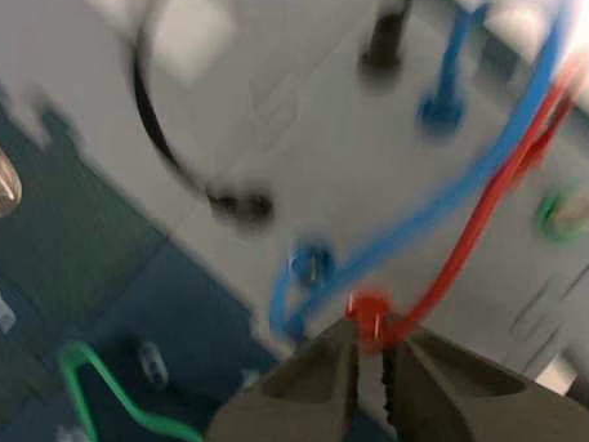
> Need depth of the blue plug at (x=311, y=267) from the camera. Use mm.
Depth: 160mm.
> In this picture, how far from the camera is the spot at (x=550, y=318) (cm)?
I'd say 15.2cm.
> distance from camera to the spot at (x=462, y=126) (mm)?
Roughly 157mm.
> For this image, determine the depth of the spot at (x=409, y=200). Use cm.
It's about 15.8cm away.
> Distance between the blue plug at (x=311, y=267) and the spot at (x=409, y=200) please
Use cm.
Just about 3.5cm.
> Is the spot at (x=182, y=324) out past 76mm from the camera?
Yes.
